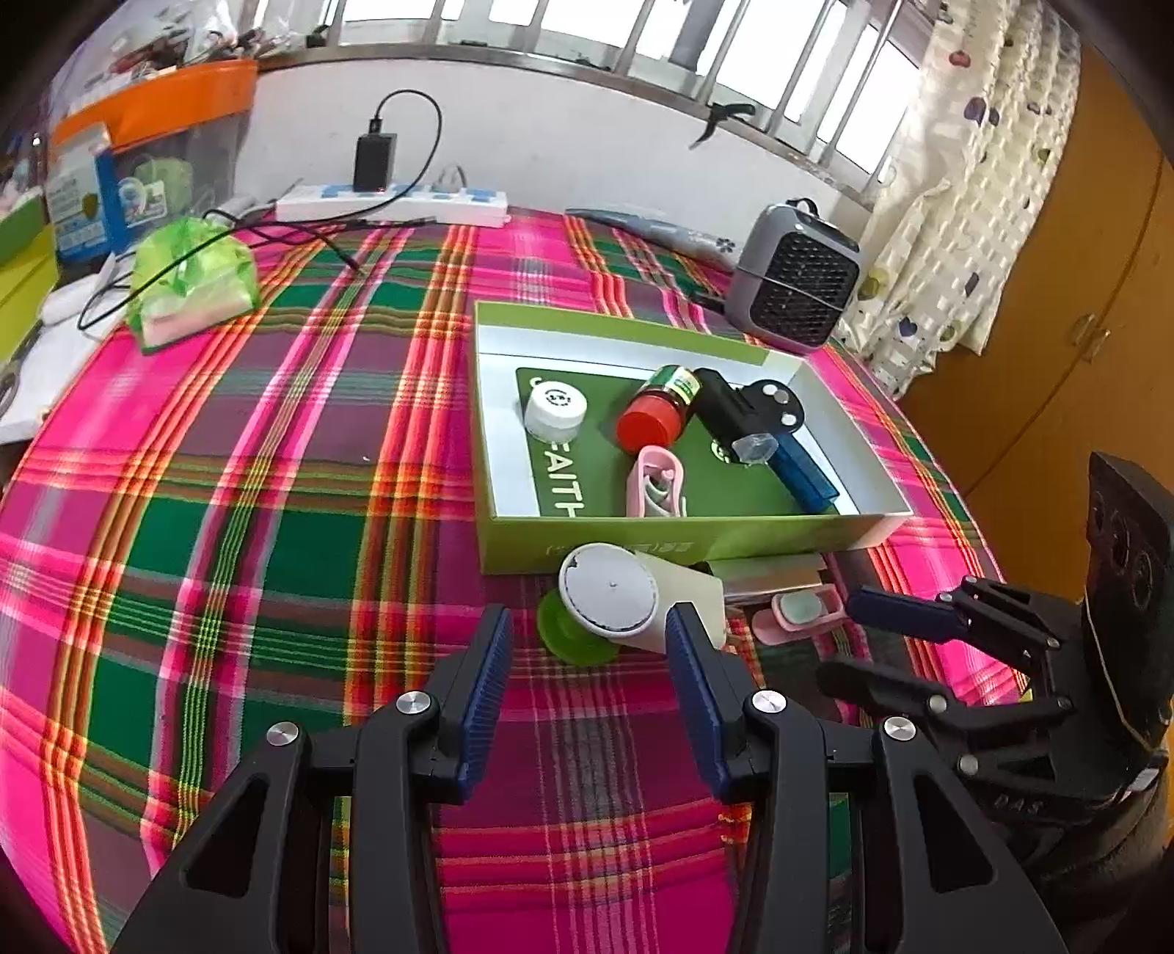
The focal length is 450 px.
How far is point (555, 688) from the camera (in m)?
0.145
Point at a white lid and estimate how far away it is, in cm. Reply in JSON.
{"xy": [609, 591], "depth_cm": 14.0}
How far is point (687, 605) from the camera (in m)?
0.115
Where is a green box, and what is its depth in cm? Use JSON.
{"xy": [515, 339], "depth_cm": 24.5}
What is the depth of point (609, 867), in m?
0.108
